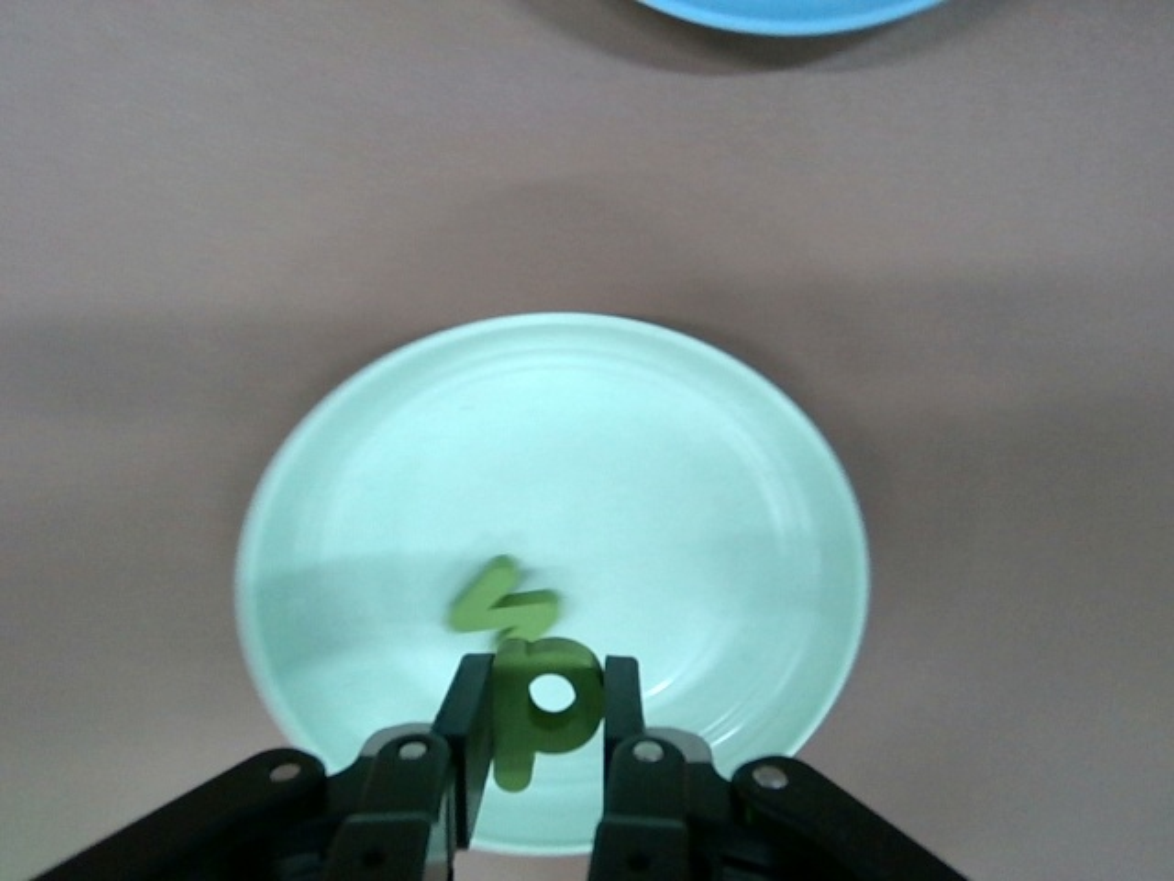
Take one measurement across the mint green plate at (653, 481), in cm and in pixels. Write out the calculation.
Physical span ≈ 18.8 cm
Edges: (241, 540), (865, 546)
Apparent span = √((865 - 241)² + (546 - 540)²) = 624 px
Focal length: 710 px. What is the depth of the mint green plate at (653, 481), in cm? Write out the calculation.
Distance = focal length · physical span / apparent span = 710 · 18.8 / 624 = 21.4 cm
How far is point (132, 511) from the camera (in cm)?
23.4
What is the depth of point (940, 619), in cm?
26.5
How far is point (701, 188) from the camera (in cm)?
20.8
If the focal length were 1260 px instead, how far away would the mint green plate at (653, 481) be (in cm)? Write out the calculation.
Distance = focal length · physical span / apparent span = 1260 · 18.8 / 624 = 38.0 cm
